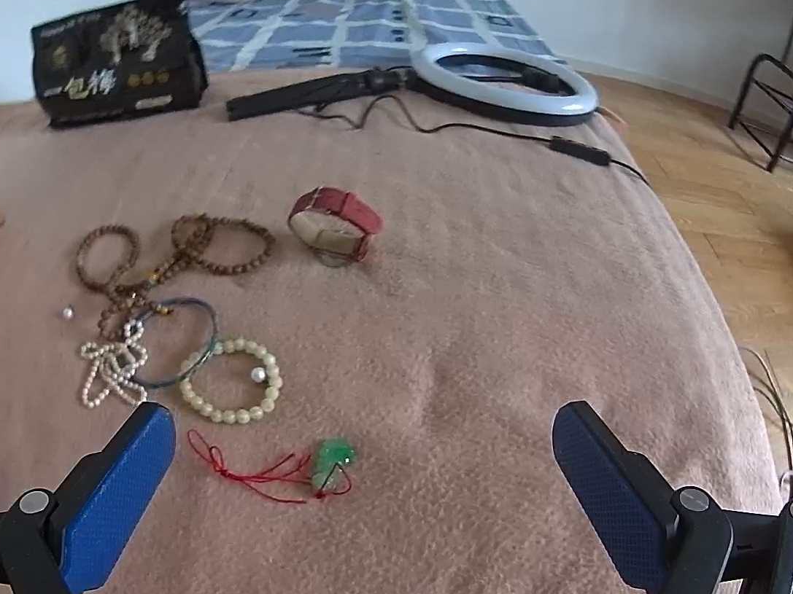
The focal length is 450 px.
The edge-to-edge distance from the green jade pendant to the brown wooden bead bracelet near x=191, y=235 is 139 millimetres.
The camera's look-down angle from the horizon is 49°.
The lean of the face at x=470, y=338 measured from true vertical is 90°.
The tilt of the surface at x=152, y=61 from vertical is 20°.
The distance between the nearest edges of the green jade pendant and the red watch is 127 millimetres.
